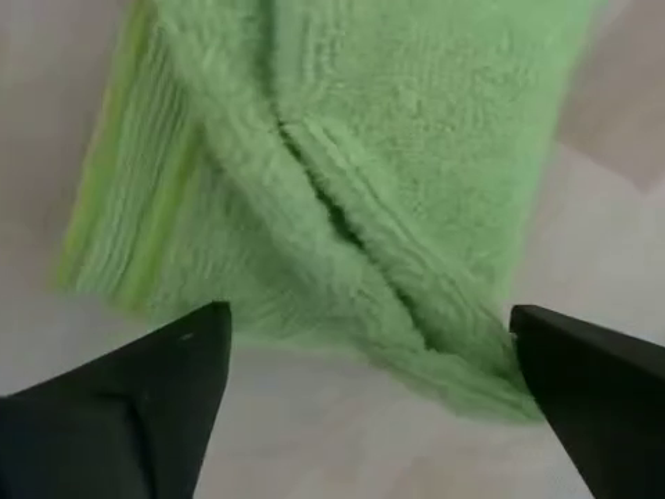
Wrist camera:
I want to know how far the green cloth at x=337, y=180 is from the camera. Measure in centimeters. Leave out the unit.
10.1
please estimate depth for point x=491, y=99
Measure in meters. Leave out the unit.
0.117
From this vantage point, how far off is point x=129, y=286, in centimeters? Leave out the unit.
10.4
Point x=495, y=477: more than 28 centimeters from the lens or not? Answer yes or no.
no
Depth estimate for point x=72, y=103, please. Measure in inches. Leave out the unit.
3.8
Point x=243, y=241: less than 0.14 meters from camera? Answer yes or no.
yes
